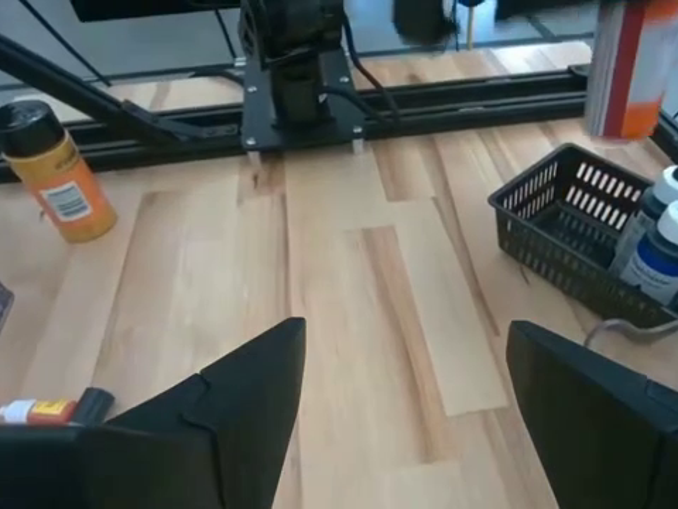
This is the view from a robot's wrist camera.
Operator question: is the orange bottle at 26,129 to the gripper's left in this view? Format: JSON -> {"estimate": true}
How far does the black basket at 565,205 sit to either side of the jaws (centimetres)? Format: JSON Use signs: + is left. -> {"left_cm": -15.9}
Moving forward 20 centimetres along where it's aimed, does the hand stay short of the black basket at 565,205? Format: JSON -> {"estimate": true}
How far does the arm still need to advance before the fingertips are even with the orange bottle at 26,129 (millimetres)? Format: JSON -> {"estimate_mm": 243}
